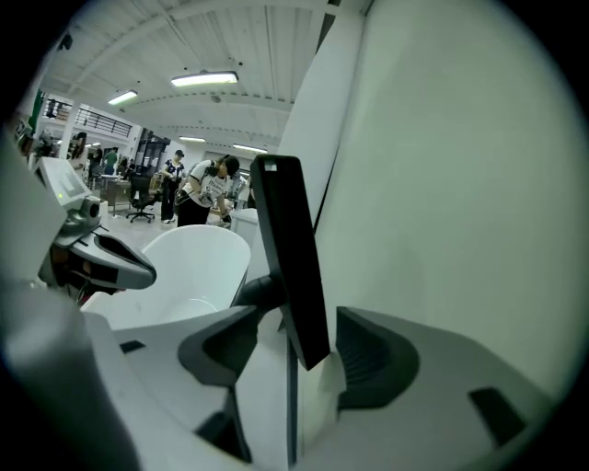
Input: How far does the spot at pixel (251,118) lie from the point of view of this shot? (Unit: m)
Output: 2.985 m
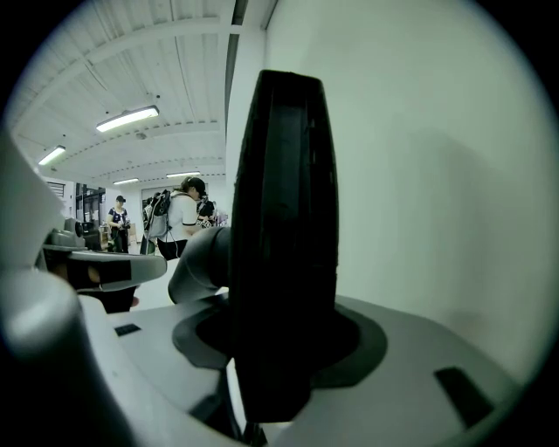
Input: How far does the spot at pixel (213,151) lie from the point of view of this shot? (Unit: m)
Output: 3.595 m
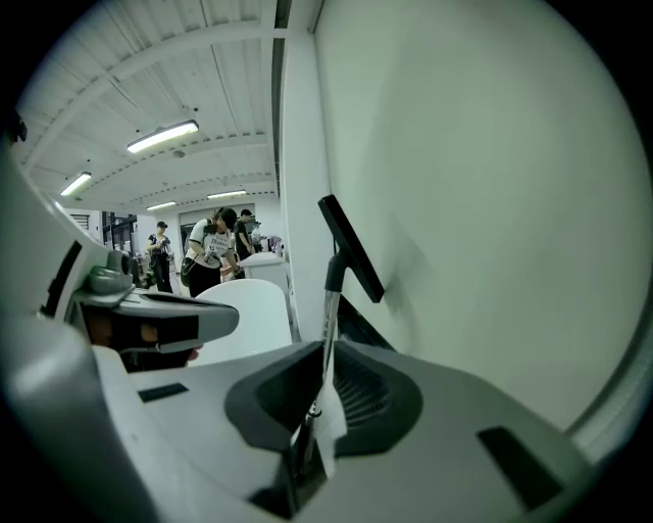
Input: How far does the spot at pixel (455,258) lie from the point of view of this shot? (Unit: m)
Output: 0.176 m
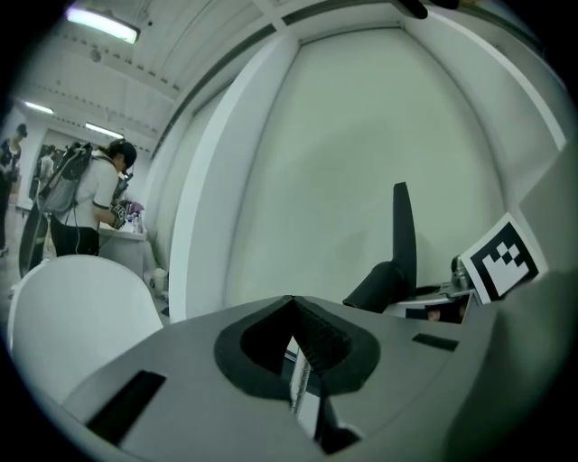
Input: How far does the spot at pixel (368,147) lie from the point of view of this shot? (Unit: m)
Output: 0.331 m
